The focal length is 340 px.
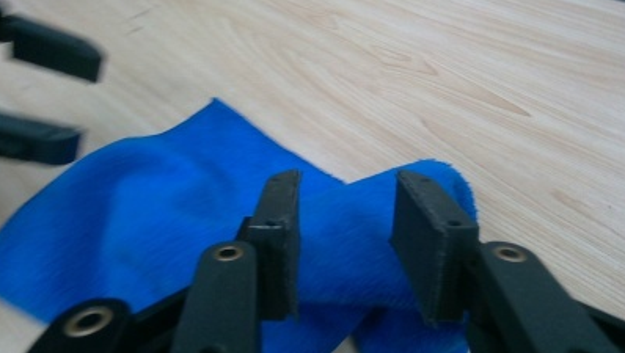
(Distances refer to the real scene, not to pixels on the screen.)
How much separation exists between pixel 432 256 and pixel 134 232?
0.159 metres

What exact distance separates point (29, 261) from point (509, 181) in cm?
27.0

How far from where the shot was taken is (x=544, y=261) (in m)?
0.177

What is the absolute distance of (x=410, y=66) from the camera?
268mm

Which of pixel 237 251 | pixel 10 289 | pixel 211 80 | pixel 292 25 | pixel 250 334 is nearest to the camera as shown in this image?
pixel 250 334

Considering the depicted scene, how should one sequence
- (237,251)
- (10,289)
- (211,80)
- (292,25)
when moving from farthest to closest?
(292,25)
(211,80)
(10,289)
(237,251)

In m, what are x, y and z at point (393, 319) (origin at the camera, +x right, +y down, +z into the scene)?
(0.036, 0.063, 0.150)

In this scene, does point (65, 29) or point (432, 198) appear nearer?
point (432, 198)

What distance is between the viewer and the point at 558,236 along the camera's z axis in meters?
0.184

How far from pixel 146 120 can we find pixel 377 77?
0.176m

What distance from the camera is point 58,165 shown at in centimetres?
15.6

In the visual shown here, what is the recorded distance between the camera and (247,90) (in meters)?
0.263

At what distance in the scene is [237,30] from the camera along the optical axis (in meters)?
0.307

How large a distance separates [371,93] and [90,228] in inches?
7.84

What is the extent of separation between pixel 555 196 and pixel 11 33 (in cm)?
30.2

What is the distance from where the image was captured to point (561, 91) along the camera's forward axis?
0.803 feet

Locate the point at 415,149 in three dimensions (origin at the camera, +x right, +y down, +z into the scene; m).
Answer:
(0.067, -0.018, 0.222)

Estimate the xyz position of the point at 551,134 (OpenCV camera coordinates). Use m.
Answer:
(0.160, -0.028, 0.224)

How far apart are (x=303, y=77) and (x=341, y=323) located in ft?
0.603

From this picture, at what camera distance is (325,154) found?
224 mm

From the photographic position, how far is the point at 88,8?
0.342 metres

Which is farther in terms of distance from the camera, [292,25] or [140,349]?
[292,25]

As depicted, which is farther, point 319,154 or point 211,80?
point 211,80
